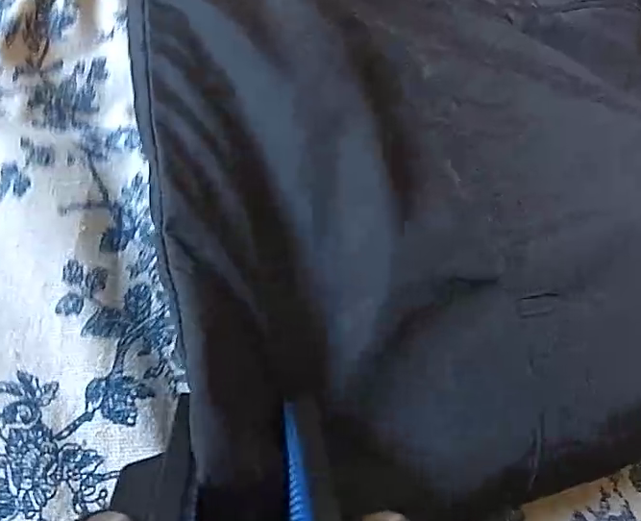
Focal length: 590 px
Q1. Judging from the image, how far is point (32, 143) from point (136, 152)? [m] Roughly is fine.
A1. The distance is about 0.04 m.

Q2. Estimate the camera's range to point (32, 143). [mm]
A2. About 201 mm from the camera.

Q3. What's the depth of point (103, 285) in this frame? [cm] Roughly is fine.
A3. Somewhere near 16 cm.

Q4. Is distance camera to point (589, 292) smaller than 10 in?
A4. Yes.

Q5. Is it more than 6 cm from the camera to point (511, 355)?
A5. Yes.

